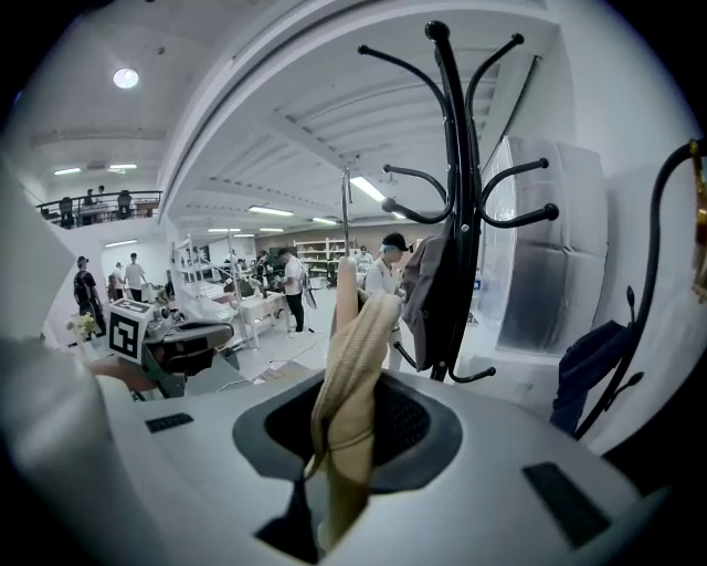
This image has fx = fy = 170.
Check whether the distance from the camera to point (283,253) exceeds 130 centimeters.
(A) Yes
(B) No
A
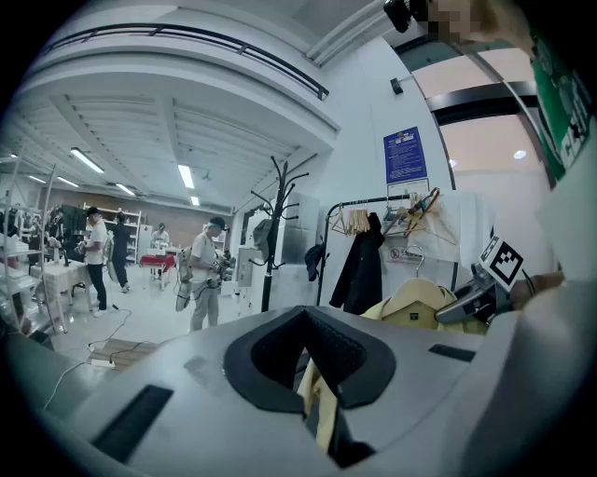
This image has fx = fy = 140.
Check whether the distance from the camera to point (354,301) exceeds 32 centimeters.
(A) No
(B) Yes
B
